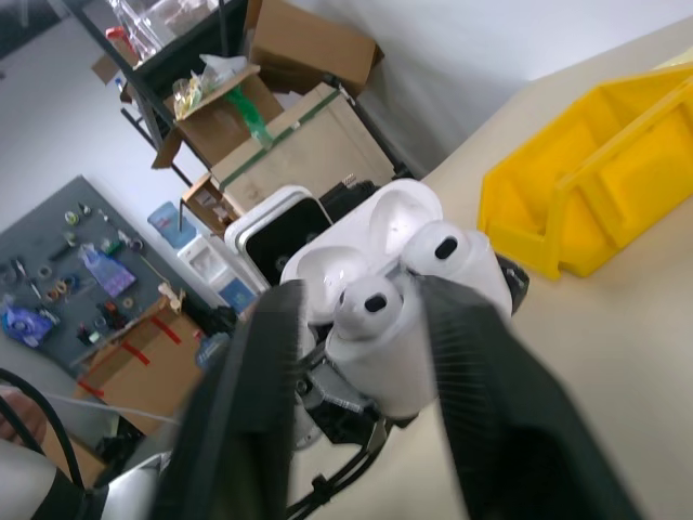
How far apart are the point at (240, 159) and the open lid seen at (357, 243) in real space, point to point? 90.5 cm
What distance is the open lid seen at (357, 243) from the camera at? 15.2 cm
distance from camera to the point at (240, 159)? 99.5 cm
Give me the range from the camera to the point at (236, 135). 100.6 cm
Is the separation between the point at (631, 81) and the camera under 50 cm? yes
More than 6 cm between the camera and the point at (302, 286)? yes
